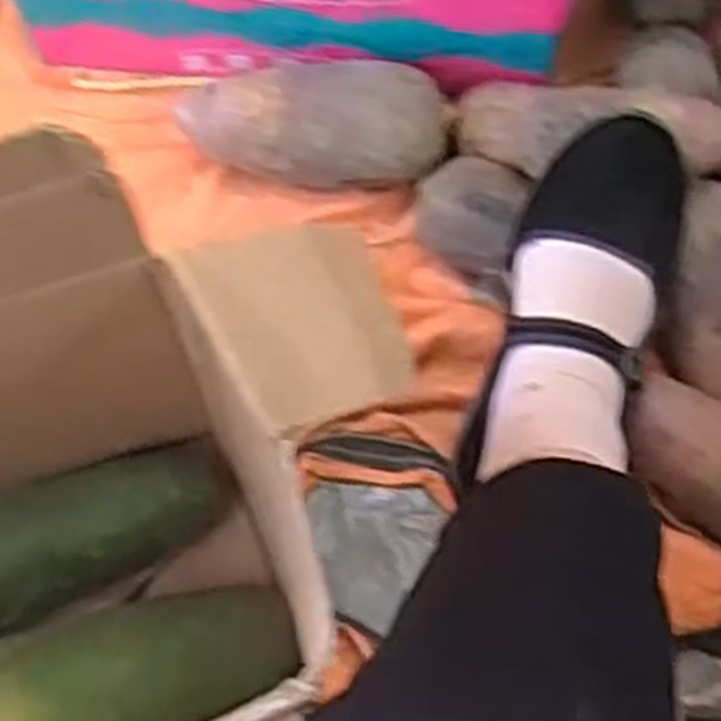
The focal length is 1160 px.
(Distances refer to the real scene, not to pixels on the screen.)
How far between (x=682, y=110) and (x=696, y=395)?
0.518 feet

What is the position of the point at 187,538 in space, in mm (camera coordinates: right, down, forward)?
(-85, 87, 565)

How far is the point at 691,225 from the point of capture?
0.671 m

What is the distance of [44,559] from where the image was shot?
520 millimetres

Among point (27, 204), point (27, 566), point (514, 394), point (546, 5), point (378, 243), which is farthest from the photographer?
point (378, 243)

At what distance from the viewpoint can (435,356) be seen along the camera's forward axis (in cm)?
70.3

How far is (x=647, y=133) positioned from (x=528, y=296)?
0.106 m

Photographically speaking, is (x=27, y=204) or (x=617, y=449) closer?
(x=27, y=204)

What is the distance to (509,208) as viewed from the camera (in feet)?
2.201

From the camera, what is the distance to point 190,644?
0.499 m

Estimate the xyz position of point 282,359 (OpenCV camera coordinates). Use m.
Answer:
(-0.023, 0.000, 0.342)

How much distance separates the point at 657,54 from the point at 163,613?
0.466 meters

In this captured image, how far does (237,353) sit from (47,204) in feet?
0.252

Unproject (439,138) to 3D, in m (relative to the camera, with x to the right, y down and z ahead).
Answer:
(0.048, -0.135, 0.700)

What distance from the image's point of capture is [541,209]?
638 millimetres

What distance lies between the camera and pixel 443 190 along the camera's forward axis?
695 mm

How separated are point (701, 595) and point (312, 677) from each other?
421 mm

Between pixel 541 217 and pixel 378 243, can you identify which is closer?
pixel 541 217

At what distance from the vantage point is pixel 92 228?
300 mm

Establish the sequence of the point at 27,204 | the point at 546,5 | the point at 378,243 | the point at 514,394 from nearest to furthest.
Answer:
the point at 27,204 < the point at 514,394 < the point at 546,5 < the point at 378,243

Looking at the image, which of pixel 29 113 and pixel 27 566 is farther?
pixel 29 113

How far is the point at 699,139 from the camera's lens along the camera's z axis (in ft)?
2.122

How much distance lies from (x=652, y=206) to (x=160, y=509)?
31.0 cm
